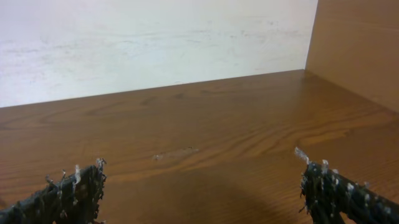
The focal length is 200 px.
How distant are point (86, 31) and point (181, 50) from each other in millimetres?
243

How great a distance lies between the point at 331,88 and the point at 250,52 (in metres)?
0.253

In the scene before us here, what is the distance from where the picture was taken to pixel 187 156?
353 mm

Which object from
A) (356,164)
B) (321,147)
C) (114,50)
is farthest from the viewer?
(114,50)

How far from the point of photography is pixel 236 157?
0.344 m

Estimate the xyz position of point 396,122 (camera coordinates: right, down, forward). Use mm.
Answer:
(413, 23, 417)

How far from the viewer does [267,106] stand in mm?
490

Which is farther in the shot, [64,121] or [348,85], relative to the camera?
[348,85]

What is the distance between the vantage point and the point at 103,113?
48.8 centimetres

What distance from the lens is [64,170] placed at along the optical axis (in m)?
0.332

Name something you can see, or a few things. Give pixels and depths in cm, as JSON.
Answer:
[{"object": "wooden side panel", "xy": [355, 44], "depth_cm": 51.5}]

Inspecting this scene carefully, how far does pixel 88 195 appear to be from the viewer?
86 millimetres

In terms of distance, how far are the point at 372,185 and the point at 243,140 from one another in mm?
195

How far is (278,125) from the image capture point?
42.2cm

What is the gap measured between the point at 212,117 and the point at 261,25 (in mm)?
338

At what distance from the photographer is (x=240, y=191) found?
286 mm

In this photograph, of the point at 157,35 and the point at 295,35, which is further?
the point at 295,35

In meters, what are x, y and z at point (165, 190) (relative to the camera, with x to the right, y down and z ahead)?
(-0.046, 0.115, 0.292)
